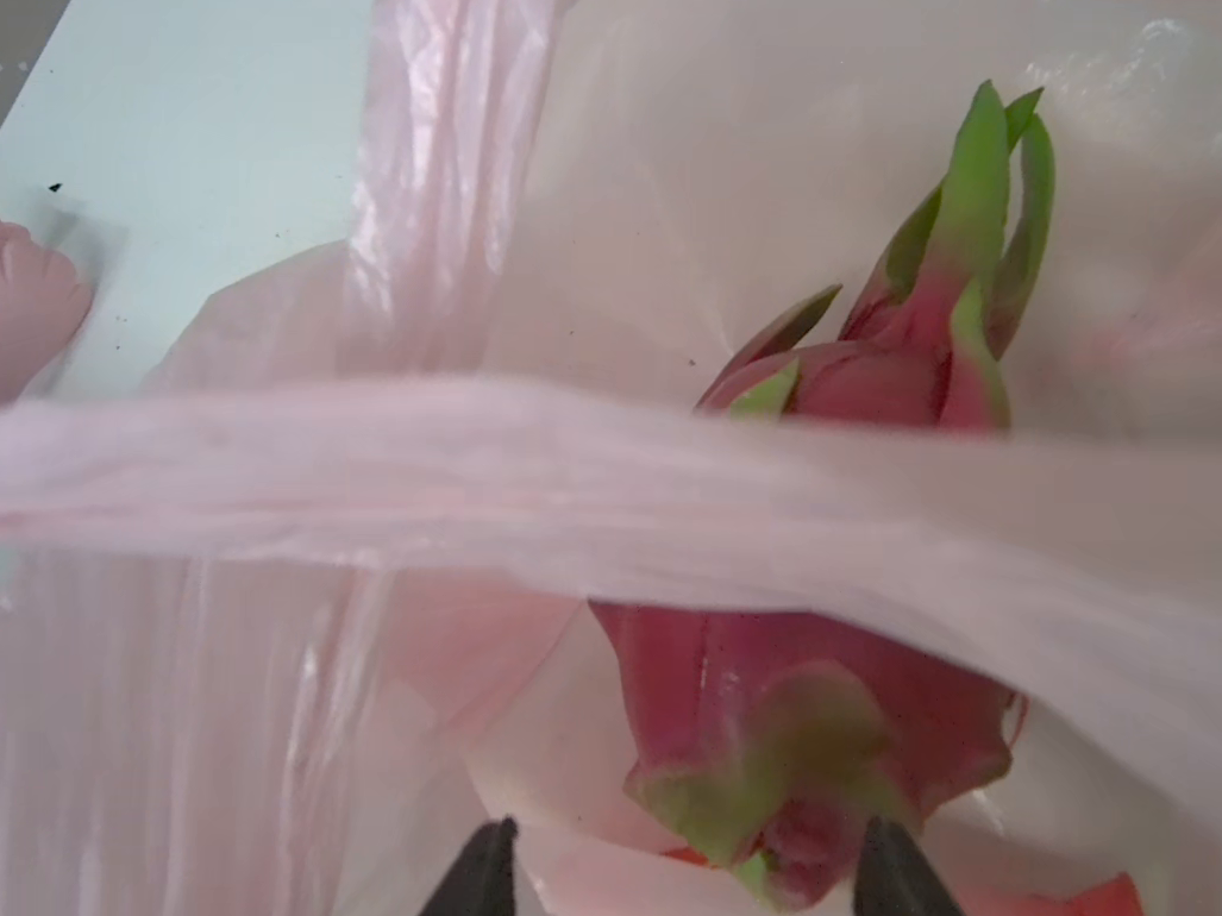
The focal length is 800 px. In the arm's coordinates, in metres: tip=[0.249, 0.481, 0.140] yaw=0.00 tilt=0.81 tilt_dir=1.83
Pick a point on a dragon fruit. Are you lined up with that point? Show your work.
Dragon fruit: pixel (800, 727)
Where the gripper would land if it went straight down: (755, 804)
Gap right in the picture ≈ 0.009 m
Gap up in the picture ≈ 0.012 m
Picture right, in the arm's axes = (cos(yaw), sin(yaw)) = (cos(0.00), sin(0.00)) = (1.000, 0.000)
Picture up, in the arm's axes = (-sin(yaw), cos(yaw)) = (0.000, 1.000)
Move = gap right × picture right + gap up × picture up = 0.009 × (1.000, 0.000) + 0.012 × (0.000, 1.000) = (0.009, 0.012) m
New position = tip + move = (0.249, 0.481) + (0.009, 0.012) = (0.258, 0.493) m
Distance to move = √(0.009² + 0.012²) = 0.015 m
Lined up (within 0.02 m)? 0.015 < 0.02, so yes
